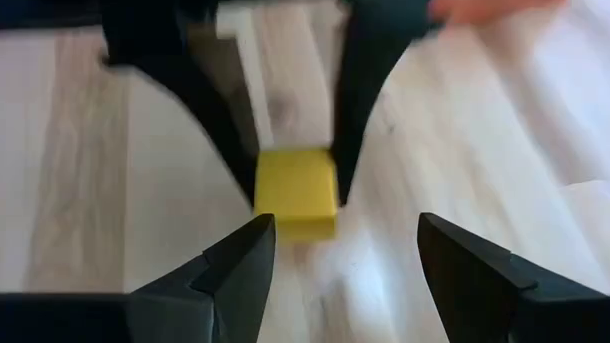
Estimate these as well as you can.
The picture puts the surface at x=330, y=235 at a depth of 12.6 cm.
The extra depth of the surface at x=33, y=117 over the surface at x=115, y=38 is 10.8 cm.
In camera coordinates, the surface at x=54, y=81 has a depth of 21.2 cm.
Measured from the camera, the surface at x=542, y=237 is 18.4 cm away.
